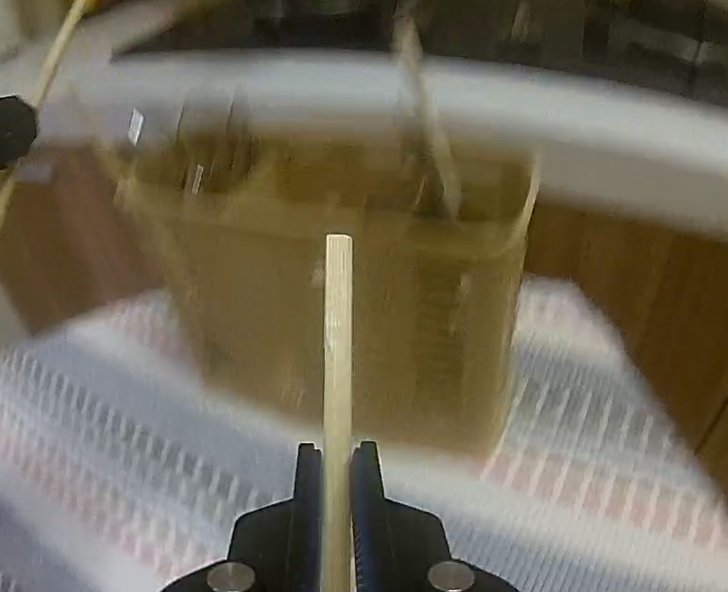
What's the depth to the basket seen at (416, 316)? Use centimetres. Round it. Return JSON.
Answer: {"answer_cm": 24}
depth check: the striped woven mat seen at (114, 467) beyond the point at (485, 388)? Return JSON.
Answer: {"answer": true}
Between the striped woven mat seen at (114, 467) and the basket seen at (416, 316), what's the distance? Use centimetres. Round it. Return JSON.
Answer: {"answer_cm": 21}
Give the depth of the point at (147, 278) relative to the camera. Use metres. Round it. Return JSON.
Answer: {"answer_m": 0.65}
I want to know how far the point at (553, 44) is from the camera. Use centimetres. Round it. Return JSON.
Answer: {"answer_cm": 47}
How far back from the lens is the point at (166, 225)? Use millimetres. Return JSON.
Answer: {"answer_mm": 254}
